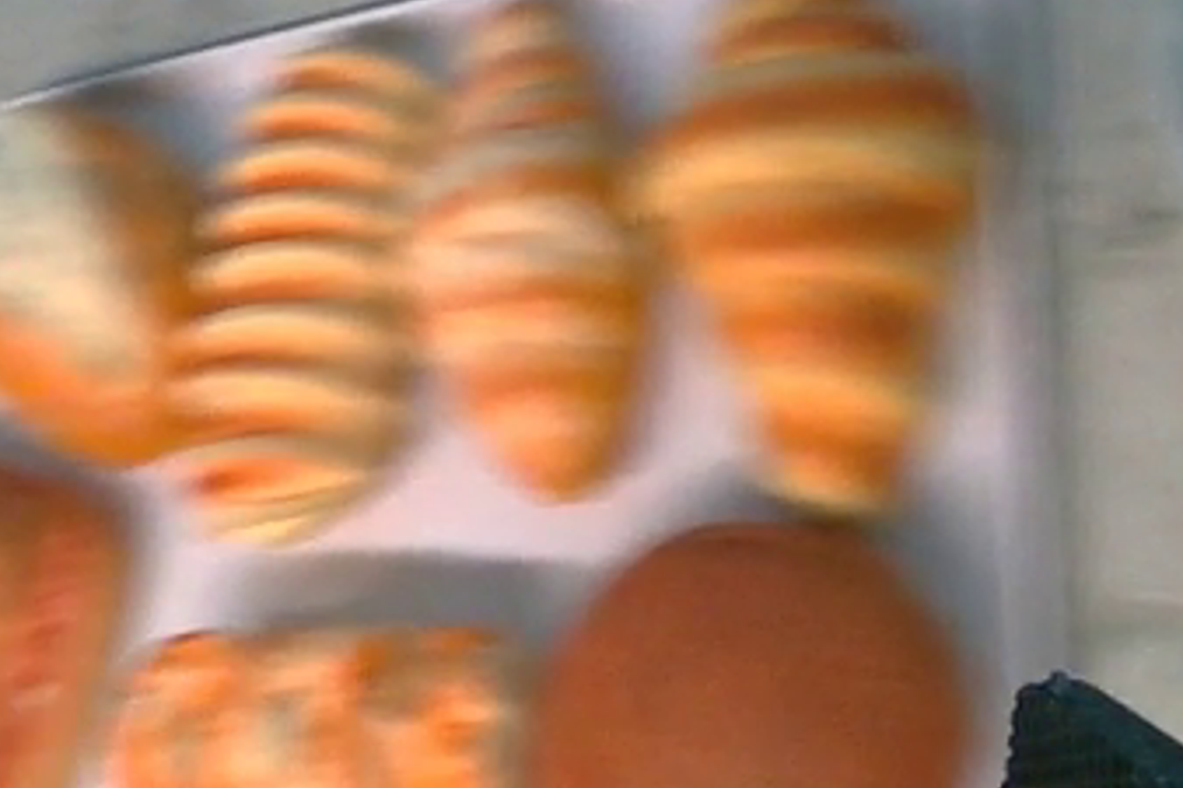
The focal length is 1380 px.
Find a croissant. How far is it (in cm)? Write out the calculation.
Pixel: (813, 176)
Endpoints: (643, 180), (949, 254)
Size in pixels = √((949 - 643)² + (254 - 180)²) = 315 px
Real size ≈ 7.1 cm
Distance from the camera = focal length × real size / size in pixels = 1380 × 7.1 / 315 = 31.1 cm
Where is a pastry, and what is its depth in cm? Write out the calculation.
Pixel: (526, 260)
Endpoints: (415, 276), (628, 230)
Size in pixels = √((628 - 415)² + (276 - 230)²) = 218 px
Real size ≈ 5.5 cm
Distance from the camera = focal length × real size / size in pixels = 1380 × 5.5 / 218 = 34.8 cm
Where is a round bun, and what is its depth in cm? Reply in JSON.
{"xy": [754, 726], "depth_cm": 26.2}
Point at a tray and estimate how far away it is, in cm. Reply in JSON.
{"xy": [449, 544], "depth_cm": 36.4}
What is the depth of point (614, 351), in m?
0.334
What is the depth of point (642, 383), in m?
0.342
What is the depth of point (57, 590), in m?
0.393
